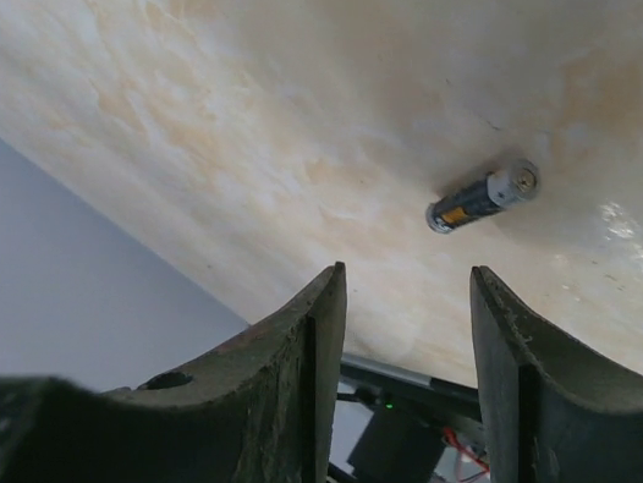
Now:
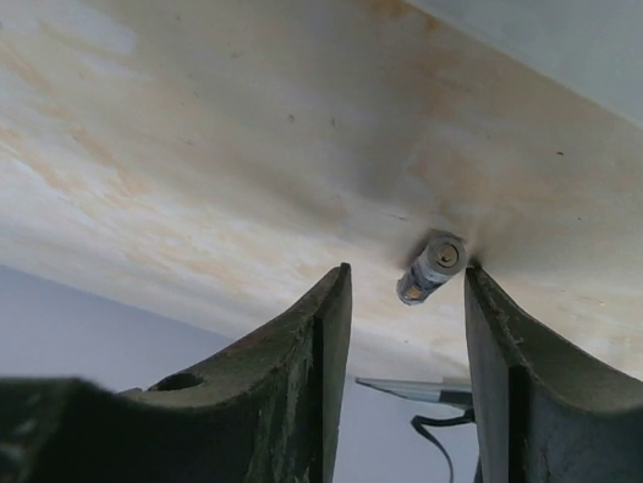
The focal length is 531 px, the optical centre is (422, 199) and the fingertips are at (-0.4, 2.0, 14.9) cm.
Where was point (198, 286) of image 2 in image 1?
[159, 161]
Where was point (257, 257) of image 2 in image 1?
[271, 140]
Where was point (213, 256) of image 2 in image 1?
[216, 123]
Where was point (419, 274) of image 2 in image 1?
[481, 193]
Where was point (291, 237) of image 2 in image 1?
[335, 124]
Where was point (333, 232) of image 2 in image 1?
[396, 128]
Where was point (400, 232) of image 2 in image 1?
[477, 145]
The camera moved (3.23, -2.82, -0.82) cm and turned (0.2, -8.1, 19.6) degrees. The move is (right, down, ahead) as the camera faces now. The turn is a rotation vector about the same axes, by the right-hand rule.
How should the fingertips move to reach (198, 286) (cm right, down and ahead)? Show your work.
In image 1: (159, 161)
Lens distortion: small
With the camera's turn undone = (159, 161) rotated by (-0.2, 8.1, -19.6) degrees = (248, 238)
Parallax in x = 248 - 198 = 50 px
Pixels from centre = 248 - 422 = -174 px
Depth = (focal length * move right - pixels from centre * move ahead) / parallax = (531 * 3.23 - (-174) * (-0.82)) / 50 = (1715.13 - 142.68) / 50 = 1572.45 / 50 = 31.4 cm
Right of the camera = (x - centre x) * depth / focal length = (198 - 422) * 31.4 / 531 = -13.2 cm
Down from the camera = (y - centre y) * depth / focal length = (286 - 199) * 31.4 / 531 = 5.1 cm
From the fingertips = (right, down, depth) - fingertips = (-13.2, 5.1, 31.4) - (-0.4, 2.0, 14.9) = (-12.8, 3.1, 16.5) cm
Between the fingers? no
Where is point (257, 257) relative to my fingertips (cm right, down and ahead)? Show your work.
In image 1: (271, 140)
Lens distortion: small
With the camera's turn undone = (271, 140) rotated by (-0.2, 8.1, -19.6) degrees = (338, 184)
Parallax in x = 338 - 257 = 81 px
Pixels from centre = 338 - 422 = -84 px
Depth = (focal length * move right - pixels from centre * move ahead) / parallax = (531 * 3.23 - (-84) * (-0.82)) / 81 = (1715.13 - 68.88) / 81 = 1646.25 / 81 = 20.3 cm
Right of the camera = (x - centre x) * depth / focal length = (257 - 422) * 20.3 / 531 = -6.3 cm
Down from the camera = (y - centre y) * depth / focal length = (257 - 199) * 20.3 / 531 = 2.2 cm
From the fingertips = (right, down, depth) - fingertips = (-6.3, 2.2, 20.3) - (-0.4, 2.0, 14.9) = (-5.9, 0.2, 5.4) cm
Between the fingers? no
